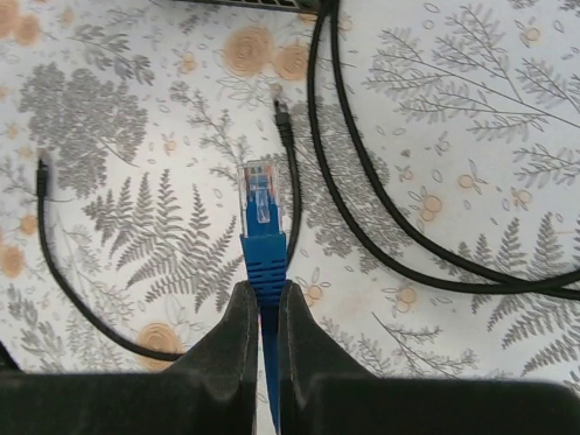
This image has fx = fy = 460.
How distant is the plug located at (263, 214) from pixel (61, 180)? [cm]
33.0 cm

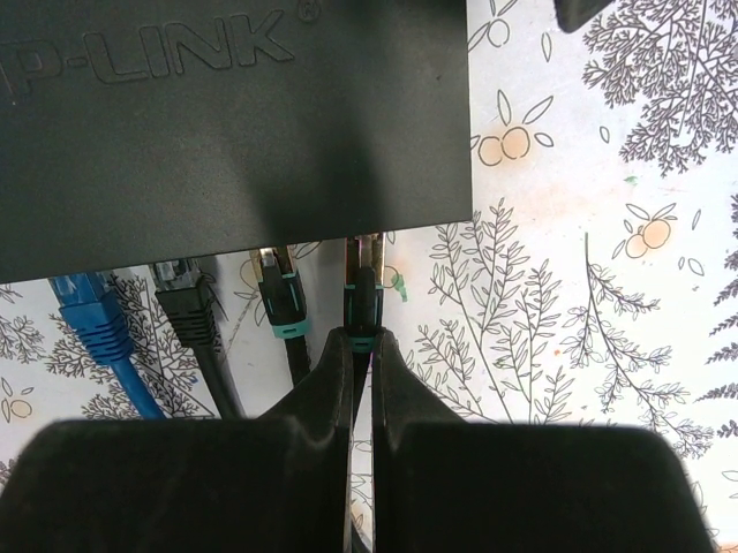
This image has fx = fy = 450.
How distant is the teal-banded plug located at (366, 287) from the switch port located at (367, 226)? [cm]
2.0 cm

